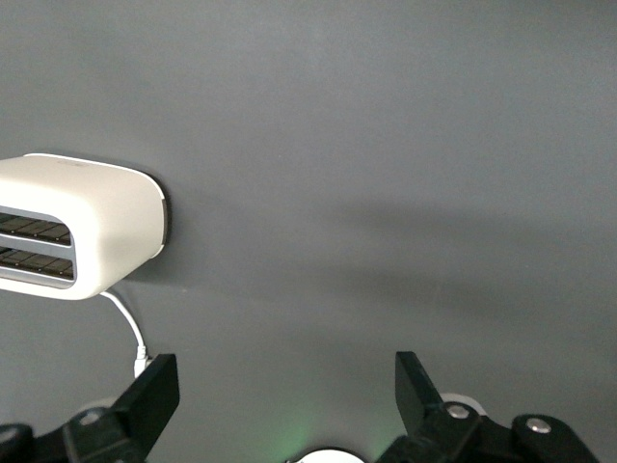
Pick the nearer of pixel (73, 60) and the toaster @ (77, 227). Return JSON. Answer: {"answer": "toaster @ (77, 227)"}
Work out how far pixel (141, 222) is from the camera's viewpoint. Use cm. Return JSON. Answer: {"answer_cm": 46.9}
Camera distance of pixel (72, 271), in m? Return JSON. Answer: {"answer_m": 0.431}
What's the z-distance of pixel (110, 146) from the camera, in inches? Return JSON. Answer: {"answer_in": 20.5}
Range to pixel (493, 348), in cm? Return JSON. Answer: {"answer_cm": 55.7}
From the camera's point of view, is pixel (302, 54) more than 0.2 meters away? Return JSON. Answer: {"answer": true}
